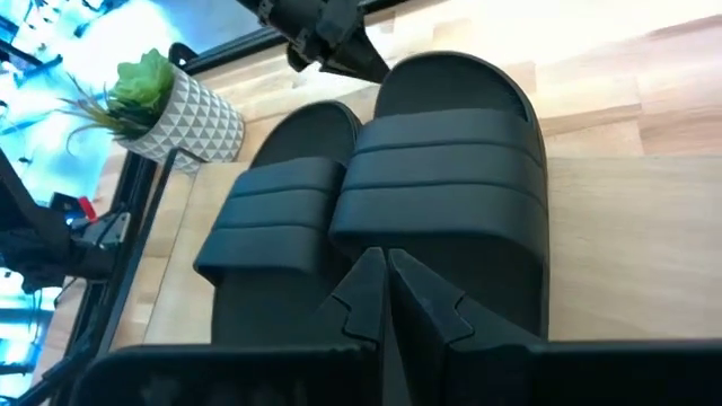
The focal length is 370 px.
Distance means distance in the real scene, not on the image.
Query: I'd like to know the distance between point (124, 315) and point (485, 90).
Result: 61.6 centimeters
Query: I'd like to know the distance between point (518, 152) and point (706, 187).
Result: 9.0 centimeters
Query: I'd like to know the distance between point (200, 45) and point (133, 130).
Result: 34.4 centimeters
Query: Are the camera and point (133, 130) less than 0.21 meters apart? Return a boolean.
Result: false
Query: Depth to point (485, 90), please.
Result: 21.6 centimeters
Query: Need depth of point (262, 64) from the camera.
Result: 61.3 centimeters
